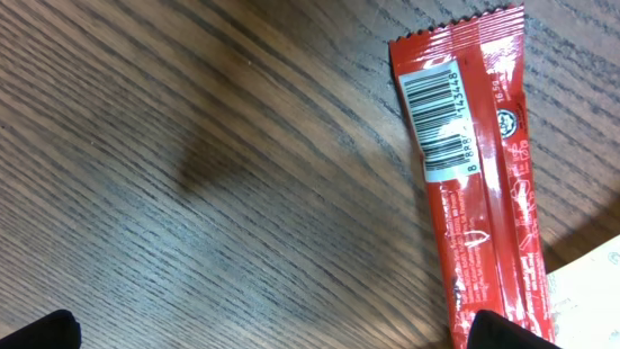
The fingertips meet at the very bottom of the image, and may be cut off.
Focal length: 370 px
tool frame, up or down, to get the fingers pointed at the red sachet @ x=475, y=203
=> up
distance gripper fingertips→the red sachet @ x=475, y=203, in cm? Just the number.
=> 7.6
